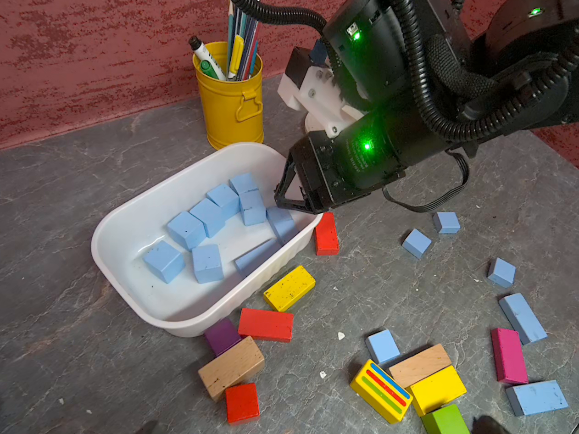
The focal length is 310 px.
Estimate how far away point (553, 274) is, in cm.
46.7
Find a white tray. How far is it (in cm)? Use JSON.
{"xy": [183, 305], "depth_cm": 36.1}
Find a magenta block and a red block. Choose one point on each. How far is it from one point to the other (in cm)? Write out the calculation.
Magenta block: at (504, 337), depth ≈ 38.3 cm
Red block: at (263, 324), depth ≈ 35.1 cm
Offset in the image plane ≈ 29.4 cm
Depth offset = 38.3 - 35.1 = 3.2 cm
Distance = √(offset in the image plane² + depth offset²) = √(29.4² + 3.2²) = 29.6 cm
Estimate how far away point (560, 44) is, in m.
0.169
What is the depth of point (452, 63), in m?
0.194
